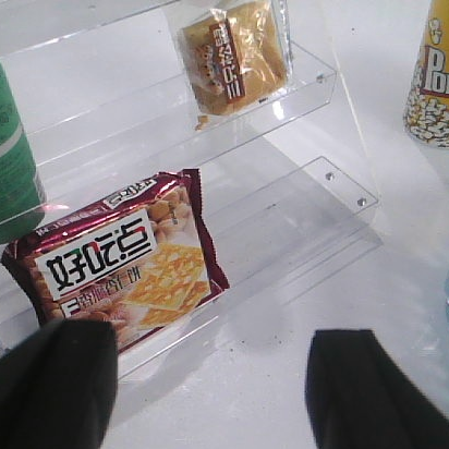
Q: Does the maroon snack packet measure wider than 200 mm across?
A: No.
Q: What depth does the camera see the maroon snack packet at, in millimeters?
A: 374 mm.
